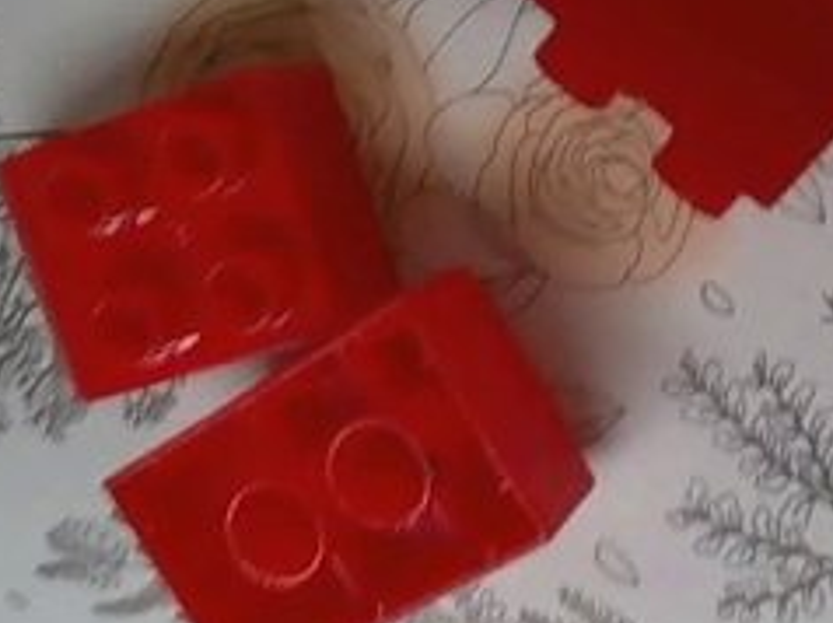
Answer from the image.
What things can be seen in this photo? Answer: Red toy building bricks and a white surface printed with flowers and leafy sprigs.
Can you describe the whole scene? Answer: Two red toy bricks lie close together on the left and toward the bottom, and another red piece with a notched edge is cut off at the top right. They rest on a white surface decorated with dark line drawings of flowers and leaves, some of the flowers tinted peach. The image is a little blurry.
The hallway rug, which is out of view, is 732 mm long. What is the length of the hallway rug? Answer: 732 mm
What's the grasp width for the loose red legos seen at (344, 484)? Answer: 1.2 in
